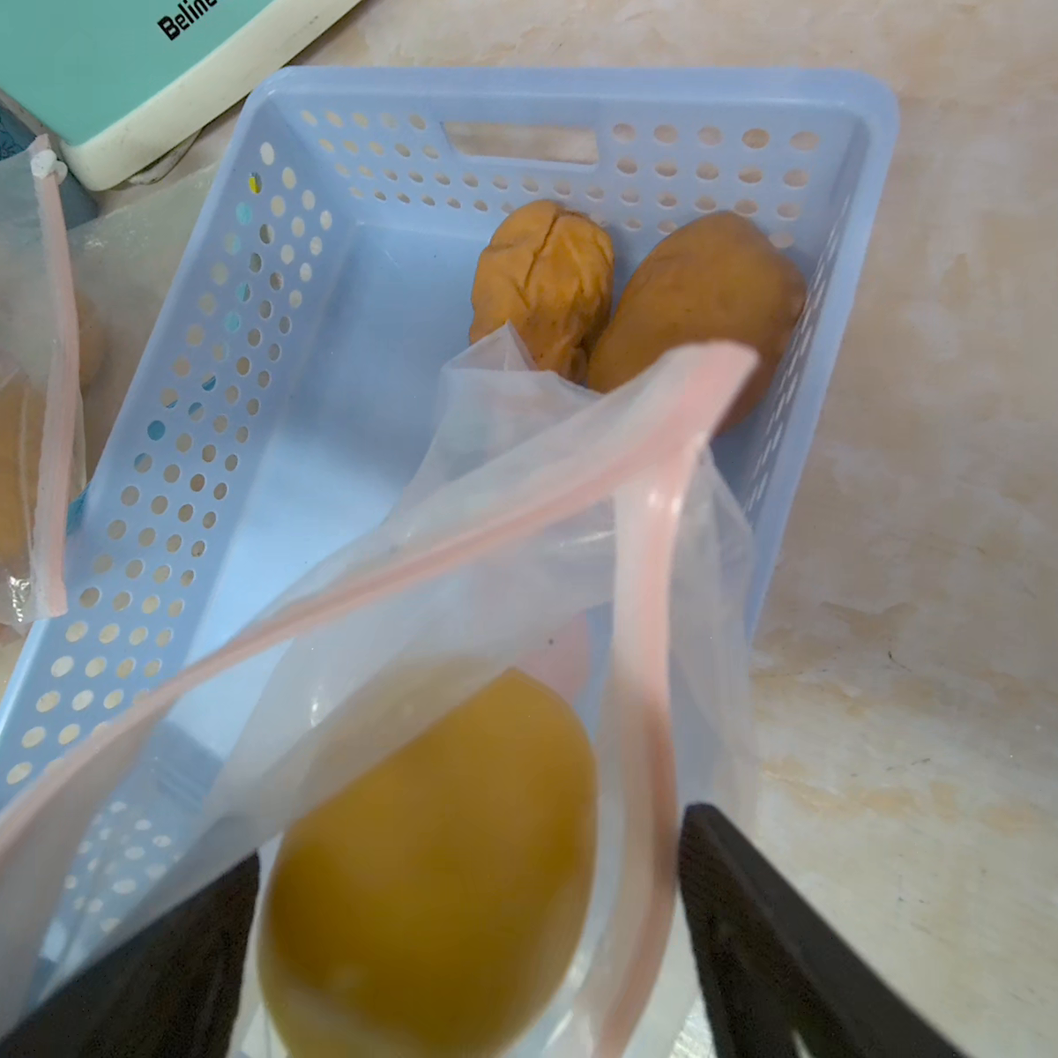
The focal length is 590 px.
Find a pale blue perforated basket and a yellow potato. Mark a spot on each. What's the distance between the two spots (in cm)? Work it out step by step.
Pale blue perforated basket: pixel (555, 90), depth: about 21.3 cm
Yellow potato: pixel (428, 870), depth: about 9.2 cm
Gap in the image plane: about 19.6 cm
Depth gap = 21.3 - 9.2 = 12.1 cm
Straight-line distance = sqrt(gap in the image plane^2 + depth gap^2) = sqrt(19.6^2 + 12.1^2) = 23.0 cm
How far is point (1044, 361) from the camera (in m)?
0.213
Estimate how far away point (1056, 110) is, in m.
0.228
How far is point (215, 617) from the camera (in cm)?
31.0
